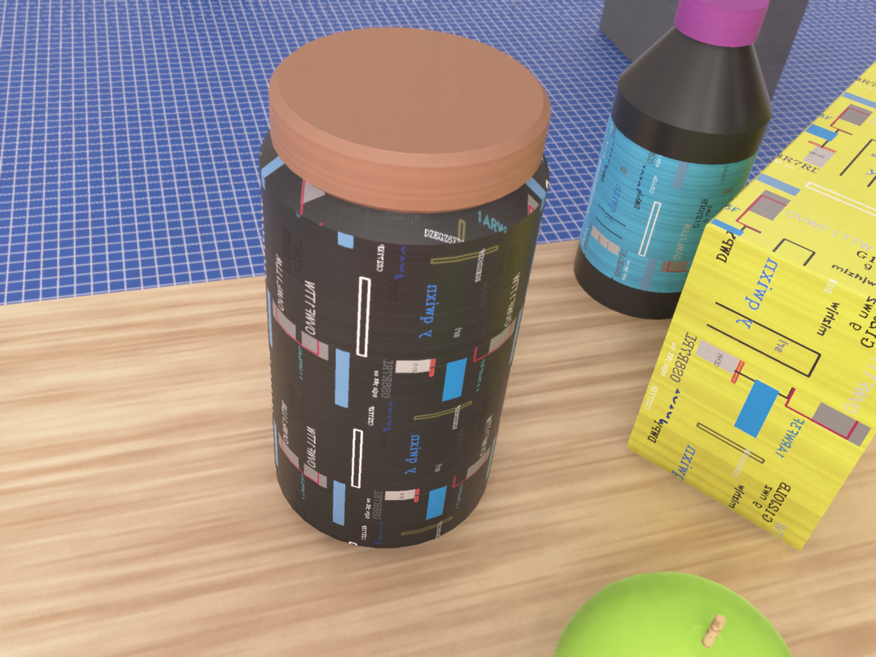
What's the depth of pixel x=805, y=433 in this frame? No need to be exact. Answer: 266 millimeters
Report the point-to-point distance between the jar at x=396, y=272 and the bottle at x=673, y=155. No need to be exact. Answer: 164 millimeters
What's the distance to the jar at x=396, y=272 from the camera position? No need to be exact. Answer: 199 millimeters
